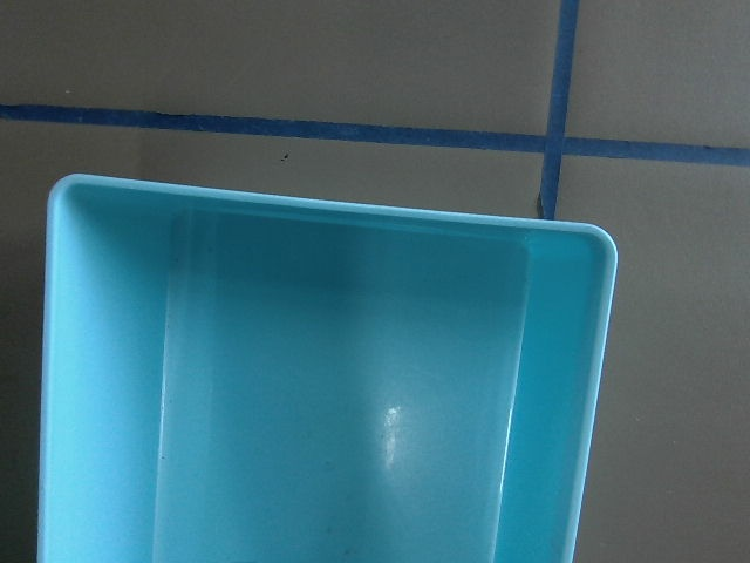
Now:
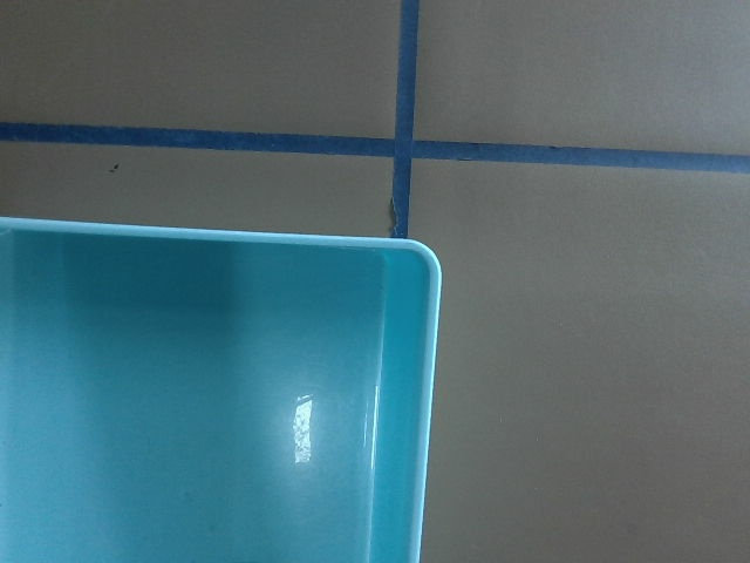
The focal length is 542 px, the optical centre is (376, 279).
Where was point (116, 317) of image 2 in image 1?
[277, 293]
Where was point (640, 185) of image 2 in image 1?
out of view
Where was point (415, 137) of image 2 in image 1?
[567, 134]
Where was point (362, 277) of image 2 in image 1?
[506, 268]
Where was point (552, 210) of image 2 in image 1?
[703, 210]
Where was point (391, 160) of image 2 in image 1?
[542, 155]
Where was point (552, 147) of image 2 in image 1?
[707, 147]
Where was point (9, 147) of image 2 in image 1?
[196, 136]
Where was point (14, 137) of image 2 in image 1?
[200, 128]
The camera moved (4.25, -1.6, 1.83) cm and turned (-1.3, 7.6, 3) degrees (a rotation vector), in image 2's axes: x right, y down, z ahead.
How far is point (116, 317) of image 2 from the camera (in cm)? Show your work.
Same point in image 1: (277, 293)
Lens distortion: small
With the camera's turn undone = (277, 293) rotated by (1.3, -7.6, -3) degrees = (201, 288)
Parallax in x = 201 − 116 = 85 px
Pixels from centre = 201 − 376 = -175 px
Depth = (focal length × move right − pixels from centre × move ahead) / parallax = (542 × 4.25 − (-175) × 1.83) / 85 = (2303.5 − (-320.25)) / 85 = 2623.75 / 85 = 30.9 cm
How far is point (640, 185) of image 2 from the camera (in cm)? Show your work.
Same point in image 1: out of view, so can't triangulate
Depth ≈ 32.8 cm
